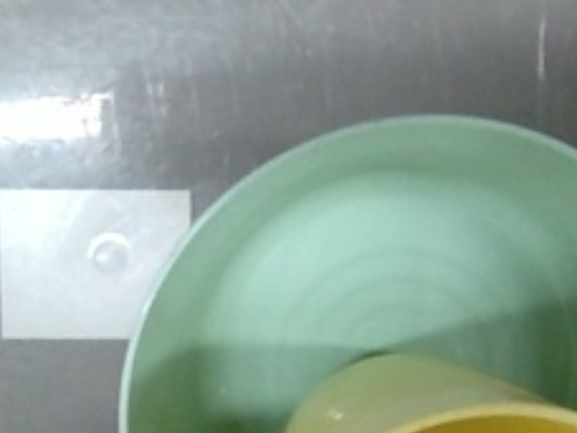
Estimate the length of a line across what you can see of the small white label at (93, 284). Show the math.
Actual span ≈ 3.5 cm
Opposite edges: (93, 191), (93, 338)
Apparent span = 338 − 191 = 147 px
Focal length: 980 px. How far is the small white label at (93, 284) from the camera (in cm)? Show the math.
Distance = focal length × actual span ÷ apparent span = 980 × 3.5 ÷ 147 = 23.3 cm
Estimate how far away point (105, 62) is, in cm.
22.4
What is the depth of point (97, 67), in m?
0.224
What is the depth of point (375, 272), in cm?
23.4
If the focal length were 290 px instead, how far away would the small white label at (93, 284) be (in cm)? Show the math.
Distance = focal length × actual span ÷ apparent span = 290 × 3.5 ÷ 147 = 6.9 cm
